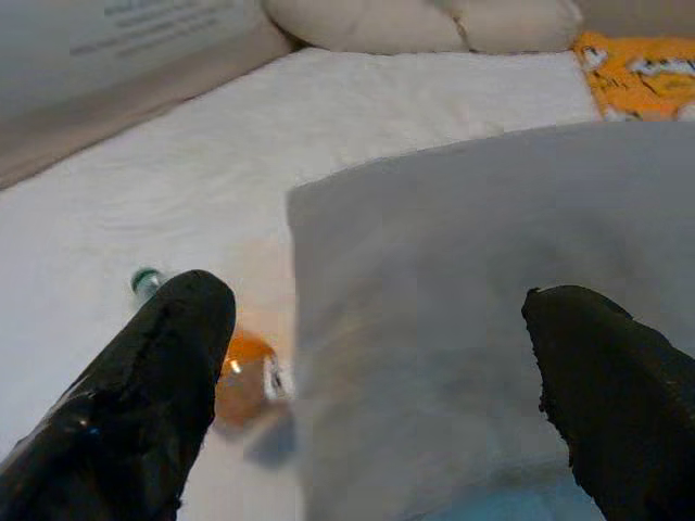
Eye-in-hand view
Of the pair the point at [591, 249] and the point at [185, 155], the one farther out is the point at [185, 155].
The point at [307, 85] and the point at [418, 493] sit about 85 centimetres from each other.
From the viewpoint of this photo, the point at [215, 45] is 91 centimetres away.
As the crow flies, the point at [474, 183] to the point at [215, 45] is 86 centimetres.
